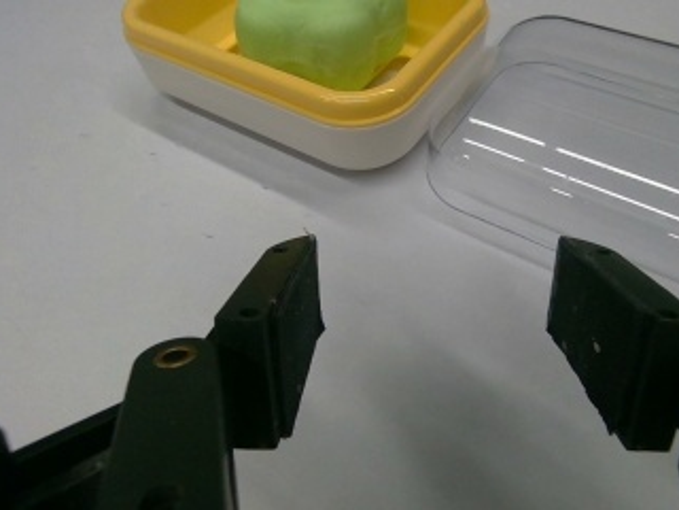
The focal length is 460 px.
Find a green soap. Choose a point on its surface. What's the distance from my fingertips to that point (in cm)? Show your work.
Where the fingertips would meet: pixel (432, 281), depth ≈ 11.2 cm
Green soap: pixel (325, 39), depth ≈ 15.6 cm
Forward = object depth - fingertip depth = 15.6 - 11.2 = 4.4 cm
Right of the fingertips ≈ -3.3 cm
Down from the fingertips ≈ -7.9 cm
Distance = √(forward² + right² + down²) = √(4.4² + (-3.3)² + (-7.9)²) = 9.6 cm
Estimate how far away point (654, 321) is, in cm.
6.9
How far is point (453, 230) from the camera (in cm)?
15.6
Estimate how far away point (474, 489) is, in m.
0.112
